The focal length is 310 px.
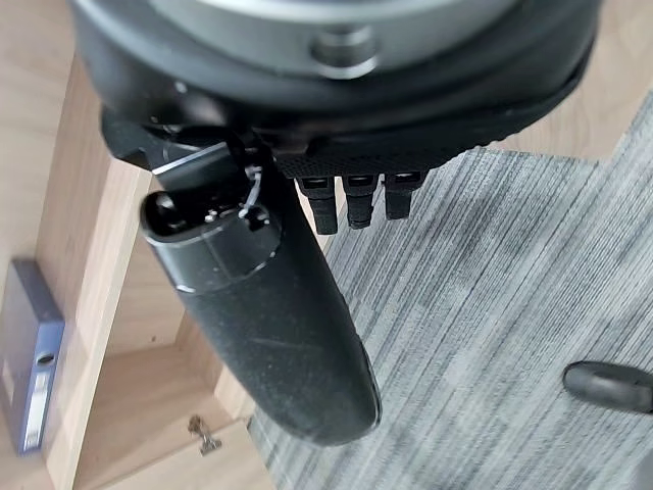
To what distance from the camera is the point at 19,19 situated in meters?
0.439

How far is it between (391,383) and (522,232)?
15.51 inches

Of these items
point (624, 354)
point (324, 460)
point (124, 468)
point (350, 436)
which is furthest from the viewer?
point (324, 460)

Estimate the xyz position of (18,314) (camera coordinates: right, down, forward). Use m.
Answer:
(-0.520, 0.102, 0.524)

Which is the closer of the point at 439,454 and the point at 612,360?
the point at 612,360

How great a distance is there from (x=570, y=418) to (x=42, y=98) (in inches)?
39.33

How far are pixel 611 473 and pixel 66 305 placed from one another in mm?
876

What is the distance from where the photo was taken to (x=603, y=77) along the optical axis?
1.528 feet

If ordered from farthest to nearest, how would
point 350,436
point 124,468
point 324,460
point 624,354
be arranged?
1. point 324,460
2. point 124,468
3. point 624,354
4. point 350,436

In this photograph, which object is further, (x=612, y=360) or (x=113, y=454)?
(x=113, y=454)

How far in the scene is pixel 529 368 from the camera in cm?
52.8

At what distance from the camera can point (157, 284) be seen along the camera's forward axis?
741mm

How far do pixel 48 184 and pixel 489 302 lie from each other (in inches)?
32.30

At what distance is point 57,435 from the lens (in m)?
0.510

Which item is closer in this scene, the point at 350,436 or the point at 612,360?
the point at 350,436

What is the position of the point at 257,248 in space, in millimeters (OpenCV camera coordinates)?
(-13, -1, 59)

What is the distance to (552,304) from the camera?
1.678 ft

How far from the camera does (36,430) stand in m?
0.517

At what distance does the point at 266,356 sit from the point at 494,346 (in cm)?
59.9

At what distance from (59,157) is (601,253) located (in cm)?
89.4

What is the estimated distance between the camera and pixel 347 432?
0.081 metres

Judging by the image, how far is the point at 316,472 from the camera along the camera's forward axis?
2.514 feet

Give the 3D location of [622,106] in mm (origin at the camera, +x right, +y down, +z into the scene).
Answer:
(443, -220, 454)
